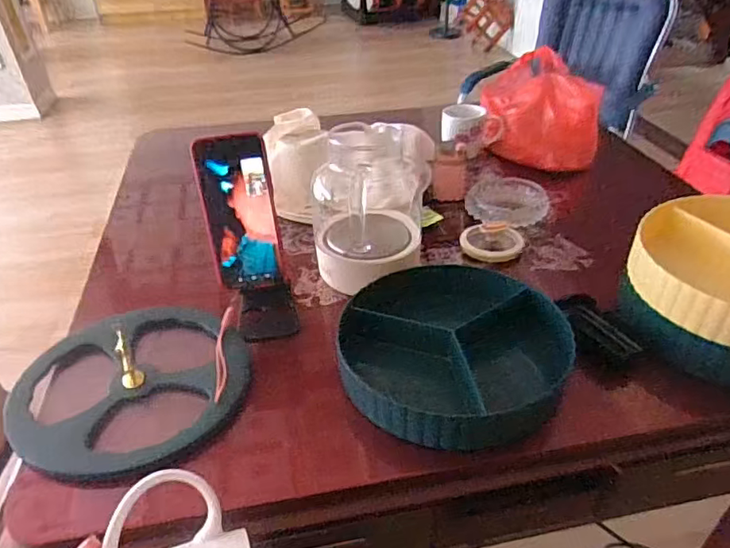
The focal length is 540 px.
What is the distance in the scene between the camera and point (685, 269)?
0.652 metres

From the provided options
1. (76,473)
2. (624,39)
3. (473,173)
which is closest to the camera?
(76,473)

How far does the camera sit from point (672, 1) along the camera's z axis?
1.659m

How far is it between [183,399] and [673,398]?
52.7 cm

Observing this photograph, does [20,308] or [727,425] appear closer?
[727,425]

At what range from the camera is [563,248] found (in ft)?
2.553

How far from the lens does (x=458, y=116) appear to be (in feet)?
3.334

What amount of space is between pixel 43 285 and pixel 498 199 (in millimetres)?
1864

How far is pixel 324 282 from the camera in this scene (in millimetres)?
724

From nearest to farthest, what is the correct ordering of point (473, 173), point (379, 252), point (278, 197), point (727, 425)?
1. point (727, 425)
2. point (379, 252)
3. point (278, 197)
4. point (473, 173)

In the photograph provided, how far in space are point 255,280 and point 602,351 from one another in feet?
1.312

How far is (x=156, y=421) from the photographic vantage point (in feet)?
1.780

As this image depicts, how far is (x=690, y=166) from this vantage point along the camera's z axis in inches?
84.10

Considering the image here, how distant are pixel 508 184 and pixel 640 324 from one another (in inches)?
15.20

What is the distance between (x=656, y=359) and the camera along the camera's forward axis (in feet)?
1.877

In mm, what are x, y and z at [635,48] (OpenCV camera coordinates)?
(845, -690, 1752)

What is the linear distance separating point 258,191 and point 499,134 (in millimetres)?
605

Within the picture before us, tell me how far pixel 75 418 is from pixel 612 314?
587 millimetres

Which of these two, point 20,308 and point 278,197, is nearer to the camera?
point 278,197

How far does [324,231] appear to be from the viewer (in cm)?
70.3

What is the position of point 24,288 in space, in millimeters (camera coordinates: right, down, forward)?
(-1293, 63, 2066)

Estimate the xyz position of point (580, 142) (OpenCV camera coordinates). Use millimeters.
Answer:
(375, -224, 962)

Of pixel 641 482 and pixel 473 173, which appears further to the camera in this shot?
pixel 473 173
